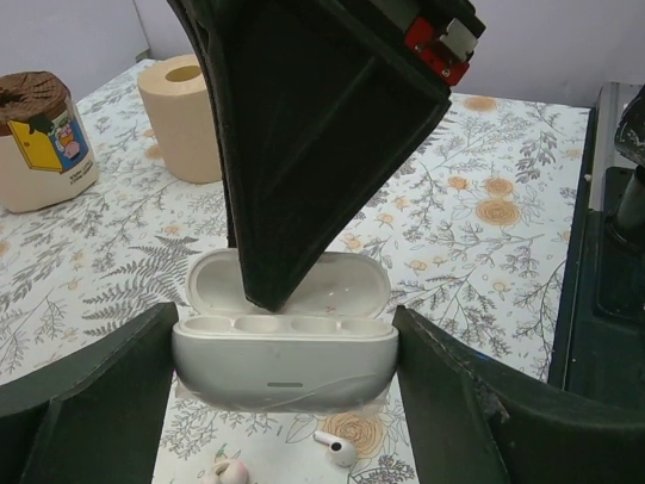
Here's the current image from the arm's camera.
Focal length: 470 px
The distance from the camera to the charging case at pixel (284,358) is 12.7 cm.
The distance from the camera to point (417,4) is 12.0 cm.
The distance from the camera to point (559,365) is 33.5 cm.
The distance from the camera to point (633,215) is 39.1 cm.
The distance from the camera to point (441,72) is 12.6 cm.
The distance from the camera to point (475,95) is 63.3 cm.
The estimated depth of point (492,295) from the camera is 38.4 cm.
